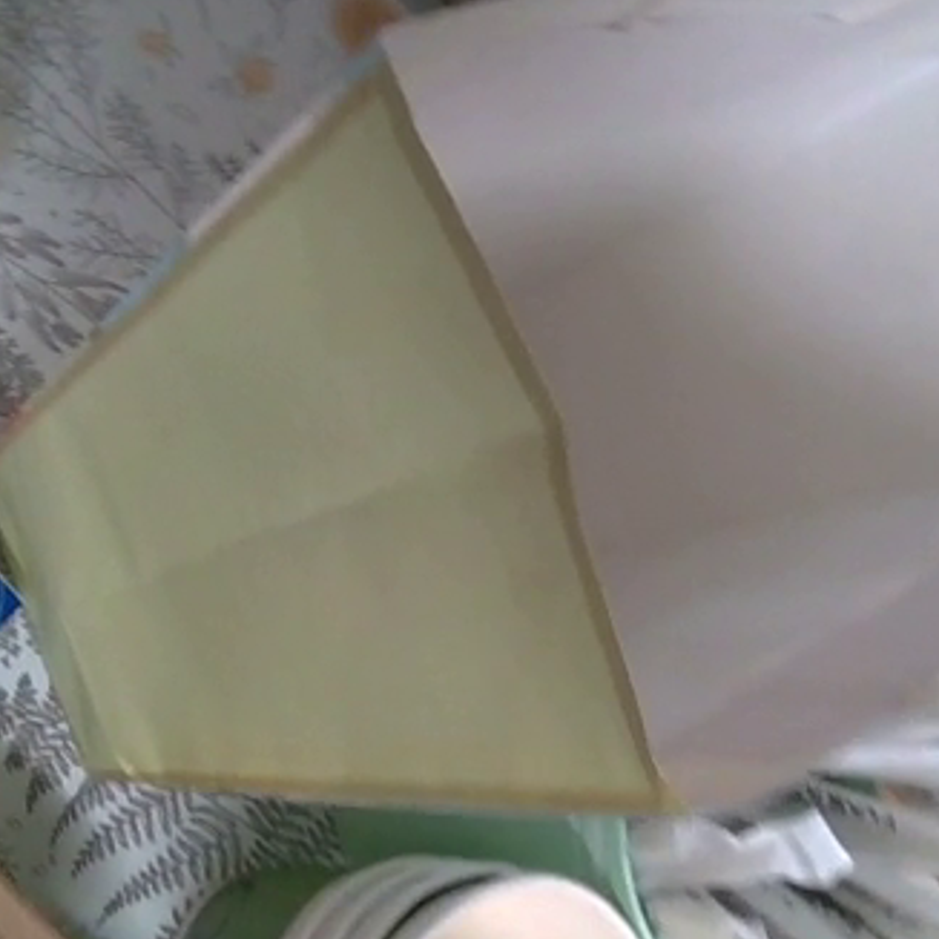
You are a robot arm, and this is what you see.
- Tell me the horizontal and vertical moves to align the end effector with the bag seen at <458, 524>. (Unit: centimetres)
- Getting the TCP in line with the bag seen at <458, 524> takes 0.2 cm right and 0.0 cm up.
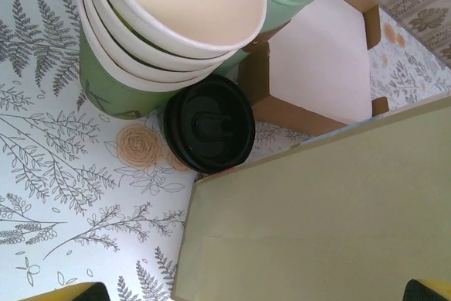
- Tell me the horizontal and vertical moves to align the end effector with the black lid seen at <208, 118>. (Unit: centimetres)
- Getting the TCP in line with the black lid seen at <208, 118> takes 4.2 cm left and 0.2 cm up.
